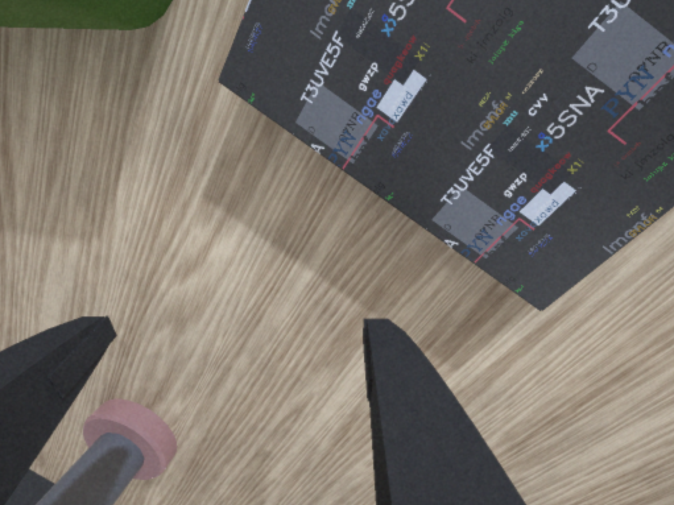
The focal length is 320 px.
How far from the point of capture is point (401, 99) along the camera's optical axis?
13.6 cm

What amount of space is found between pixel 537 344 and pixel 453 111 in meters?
0.153

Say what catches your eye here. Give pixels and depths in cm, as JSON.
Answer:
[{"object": "book", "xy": [511, 79], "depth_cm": 12.5}]

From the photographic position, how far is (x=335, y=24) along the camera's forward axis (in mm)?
130

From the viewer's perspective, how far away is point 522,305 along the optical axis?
190 mm

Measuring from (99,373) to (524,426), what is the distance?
36.4cm

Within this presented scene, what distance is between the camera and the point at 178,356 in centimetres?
27.3

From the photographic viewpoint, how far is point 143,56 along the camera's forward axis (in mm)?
179

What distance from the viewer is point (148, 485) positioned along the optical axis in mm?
371

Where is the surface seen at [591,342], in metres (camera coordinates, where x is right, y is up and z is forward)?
(0.152, -0.053, 0.191)

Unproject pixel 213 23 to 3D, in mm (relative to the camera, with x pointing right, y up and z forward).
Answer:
(-64, 119, 164)

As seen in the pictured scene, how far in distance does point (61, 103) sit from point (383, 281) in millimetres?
232

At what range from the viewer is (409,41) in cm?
12.7

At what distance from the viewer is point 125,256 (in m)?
0.241
